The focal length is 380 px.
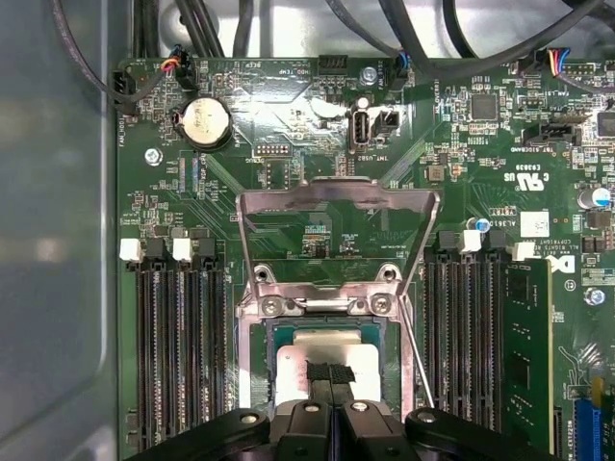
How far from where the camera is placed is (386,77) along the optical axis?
17.1 cm

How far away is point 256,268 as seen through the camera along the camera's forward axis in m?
0.166

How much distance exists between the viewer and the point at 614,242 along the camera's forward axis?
17.1cm

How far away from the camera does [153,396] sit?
16.2 cm

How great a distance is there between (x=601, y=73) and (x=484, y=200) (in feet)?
0.263

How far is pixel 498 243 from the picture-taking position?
151 mm

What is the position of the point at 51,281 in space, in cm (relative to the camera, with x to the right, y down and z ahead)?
(-8.6, 1.7, 12.6)

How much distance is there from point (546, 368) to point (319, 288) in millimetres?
90

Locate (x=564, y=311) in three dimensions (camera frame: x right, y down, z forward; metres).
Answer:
(0.116, 0.037, 0.170)

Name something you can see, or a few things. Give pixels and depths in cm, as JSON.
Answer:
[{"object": "green memory stick", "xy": [527, 340], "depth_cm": 14.7}, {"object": "cpu", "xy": [292, 365], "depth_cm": 15.7}, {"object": "black-framed socket", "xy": [257, 378], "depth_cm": 16.4}, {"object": "thin socket lever", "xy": [423, 380], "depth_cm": 16.5}]

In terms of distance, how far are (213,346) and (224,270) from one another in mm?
33

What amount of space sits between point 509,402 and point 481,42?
6.59 inches

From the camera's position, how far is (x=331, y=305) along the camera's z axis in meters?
0.162

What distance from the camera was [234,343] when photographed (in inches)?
6.47

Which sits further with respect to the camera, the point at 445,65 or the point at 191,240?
the point at 445,65

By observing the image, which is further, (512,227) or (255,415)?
(512,227)

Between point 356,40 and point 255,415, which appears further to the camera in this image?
point 356,40

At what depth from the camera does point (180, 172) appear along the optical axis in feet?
0.549
